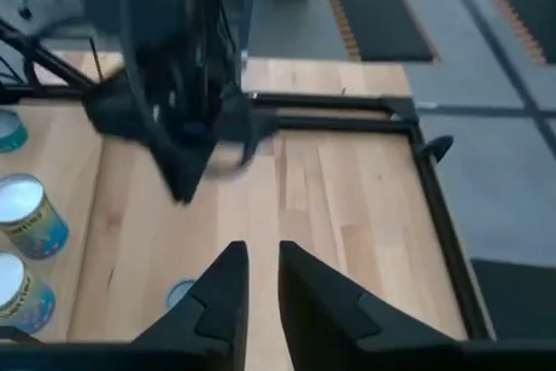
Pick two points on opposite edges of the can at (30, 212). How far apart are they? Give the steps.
Real size ~ 6.1 cm
Endpoints: (7, 235), (46, 198)
Size in pixels = sqrt((46 - 7)**2 + (235 - 198)**2) = 54 px
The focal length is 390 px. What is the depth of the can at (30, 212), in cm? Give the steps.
Distance = focal length * real size / size in pixels = 390 * 6.1 / 54 = 44.1 cm
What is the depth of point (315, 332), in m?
0.074
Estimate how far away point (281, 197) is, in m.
0.626
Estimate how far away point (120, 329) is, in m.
0.508
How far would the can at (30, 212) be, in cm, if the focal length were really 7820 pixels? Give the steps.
Distance = focal length * real size / size in pixels = 7820 * 6.1 / 54 = 883.4 cm
